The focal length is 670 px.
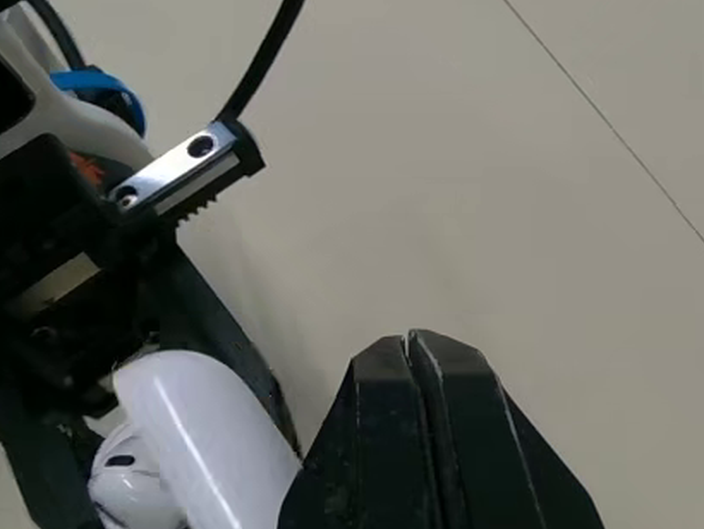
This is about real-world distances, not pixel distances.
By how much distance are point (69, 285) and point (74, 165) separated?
2.6 cm

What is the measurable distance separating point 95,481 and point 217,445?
0.020m

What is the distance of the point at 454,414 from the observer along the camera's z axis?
0.233ft

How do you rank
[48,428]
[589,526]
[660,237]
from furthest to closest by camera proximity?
[660,237] > [48,428] > [589,526]

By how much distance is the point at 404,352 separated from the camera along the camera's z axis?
96 millimetres

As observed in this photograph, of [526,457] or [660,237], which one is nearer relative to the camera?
[526,457]

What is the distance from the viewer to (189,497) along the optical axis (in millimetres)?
81

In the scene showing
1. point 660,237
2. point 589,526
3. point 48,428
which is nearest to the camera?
point 589,526

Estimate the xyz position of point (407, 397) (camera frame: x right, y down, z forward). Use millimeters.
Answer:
(6, 15, 76)

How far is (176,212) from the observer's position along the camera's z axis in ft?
0.487

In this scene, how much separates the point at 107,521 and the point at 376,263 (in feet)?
0.672

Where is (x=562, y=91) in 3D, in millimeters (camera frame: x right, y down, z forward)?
(110, -90, 351)

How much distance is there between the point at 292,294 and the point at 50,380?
14.7 cm

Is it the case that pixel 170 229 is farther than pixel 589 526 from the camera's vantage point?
Yes

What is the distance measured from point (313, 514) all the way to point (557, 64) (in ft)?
1.149

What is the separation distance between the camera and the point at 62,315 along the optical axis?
0.144 metres

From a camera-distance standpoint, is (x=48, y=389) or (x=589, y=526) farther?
(x=48, y=389)

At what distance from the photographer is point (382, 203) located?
308 millimetres

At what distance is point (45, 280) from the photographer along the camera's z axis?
0.450 feet

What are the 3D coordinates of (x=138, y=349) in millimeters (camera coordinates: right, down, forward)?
(-49, 20, 151)

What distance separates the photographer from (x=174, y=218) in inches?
5.87

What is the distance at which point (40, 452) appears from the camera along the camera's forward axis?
127 mm

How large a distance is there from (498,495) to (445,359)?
0.024 m
